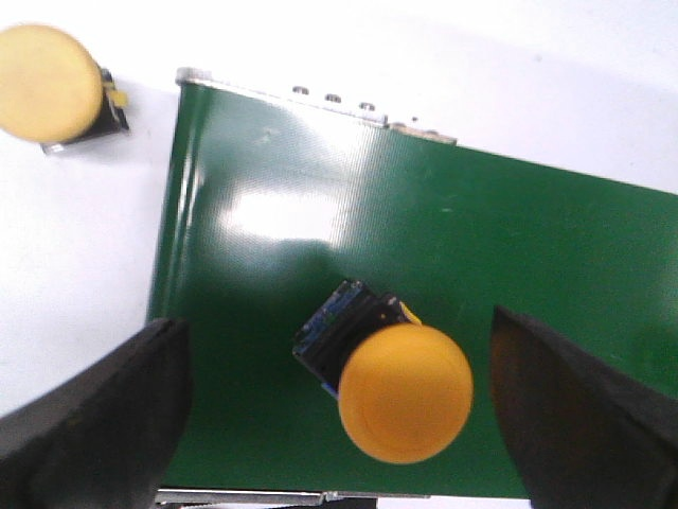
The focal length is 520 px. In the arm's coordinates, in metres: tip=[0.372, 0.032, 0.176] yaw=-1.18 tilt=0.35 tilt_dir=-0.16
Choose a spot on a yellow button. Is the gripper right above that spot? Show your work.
Yellow button: at (394, 384)
Going straight down, the gripper lands at: (288, 300)
Gap right in the picture ≈ 0.017 m
Gap up in the picture ≈ -0.006 m
Picture right, in the arm's axes = (cos(yaw), sin(yaw)) = (cos(-1.18), sin(-1.18)) = (0.381, -0.925)
Picture up, in the arm's axes = (-sin(yaw), cos(yaw)) = (0.925, 0.381)
Move = gap right × picture right + gap up × picture up = 0.017 × (0.381, -0.925) + (-0.006) × (0.925, 0.381) = (0.001, -0.018) m
Goal = tip + move = (0.372, 0.032) + (0.001, -0.018) = (0.373, 0.014) m
Distance to move = √(0.001² + (-0.018)²) = 0.018 m
Lined up (within 0.02 m)? 0.018 < 0.02, so yes
